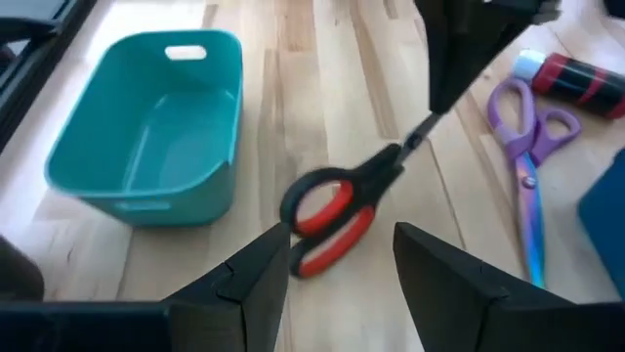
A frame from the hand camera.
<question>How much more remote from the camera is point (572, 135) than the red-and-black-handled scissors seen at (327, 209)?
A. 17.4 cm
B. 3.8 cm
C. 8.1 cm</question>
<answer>C</answer>
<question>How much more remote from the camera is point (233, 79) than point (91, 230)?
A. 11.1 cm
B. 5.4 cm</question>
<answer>B</answer>
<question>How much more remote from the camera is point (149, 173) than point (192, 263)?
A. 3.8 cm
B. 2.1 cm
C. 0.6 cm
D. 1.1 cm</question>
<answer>A</answer>
